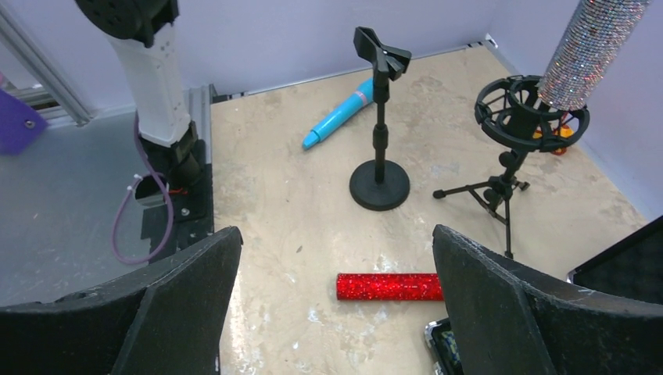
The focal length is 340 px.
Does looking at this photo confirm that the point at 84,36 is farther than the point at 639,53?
Yes

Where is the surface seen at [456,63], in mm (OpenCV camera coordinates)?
(292, -315, 827)

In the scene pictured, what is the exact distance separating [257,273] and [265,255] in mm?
31

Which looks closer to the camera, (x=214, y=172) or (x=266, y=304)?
(x=266, y=304)

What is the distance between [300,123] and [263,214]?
0.782 feet

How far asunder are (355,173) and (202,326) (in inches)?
21.13

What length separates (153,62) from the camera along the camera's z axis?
40.9 centimetres

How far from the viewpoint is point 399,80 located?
80.2 cm

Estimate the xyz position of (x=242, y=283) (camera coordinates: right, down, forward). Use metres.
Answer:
(-0.151, 0.146, 0.538)

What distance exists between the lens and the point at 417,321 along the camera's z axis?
485mm

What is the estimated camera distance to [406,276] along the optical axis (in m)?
0.488

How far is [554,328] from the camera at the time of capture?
7.1 cm

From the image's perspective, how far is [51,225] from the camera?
627 millimetres

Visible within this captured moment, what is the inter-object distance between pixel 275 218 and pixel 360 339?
25.1cm

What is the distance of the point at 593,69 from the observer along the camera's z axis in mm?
252

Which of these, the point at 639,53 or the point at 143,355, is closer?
the point at 143,355

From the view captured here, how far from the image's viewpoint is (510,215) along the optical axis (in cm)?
57.2
